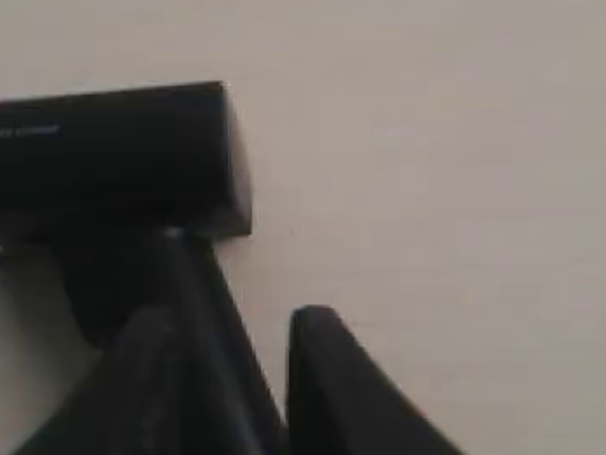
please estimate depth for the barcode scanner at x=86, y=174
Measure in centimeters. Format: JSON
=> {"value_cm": 21.3}
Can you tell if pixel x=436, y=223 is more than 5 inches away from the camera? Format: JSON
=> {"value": true}
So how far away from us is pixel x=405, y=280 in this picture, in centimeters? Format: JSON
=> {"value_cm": 26.4}
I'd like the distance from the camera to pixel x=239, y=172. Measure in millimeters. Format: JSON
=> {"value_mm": 239}
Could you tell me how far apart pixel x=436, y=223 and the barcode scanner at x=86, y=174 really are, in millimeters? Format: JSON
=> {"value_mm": 111}
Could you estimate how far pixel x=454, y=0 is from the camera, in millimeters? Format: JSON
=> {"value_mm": 299}
